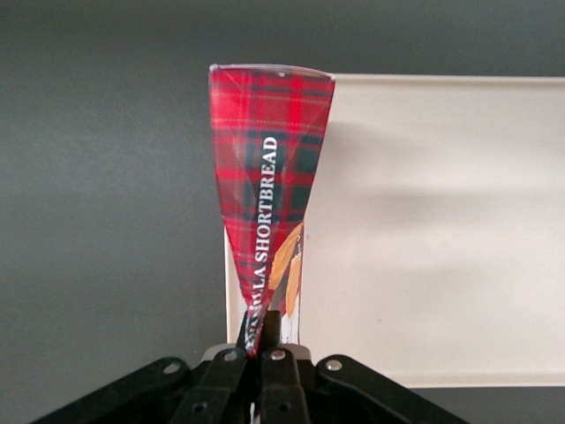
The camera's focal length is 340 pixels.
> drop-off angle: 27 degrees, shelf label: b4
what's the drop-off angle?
the drop-off angle is 27 degrees.
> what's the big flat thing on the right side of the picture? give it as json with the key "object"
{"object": "cream tray"}
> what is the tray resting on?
a dark grey surface
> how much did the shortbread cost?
can't tell from the photo
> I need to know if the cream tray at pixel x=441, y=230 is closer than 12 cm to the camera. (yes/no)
no
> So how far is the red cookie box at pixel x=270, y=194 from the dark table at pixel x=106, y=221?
22.2 cm
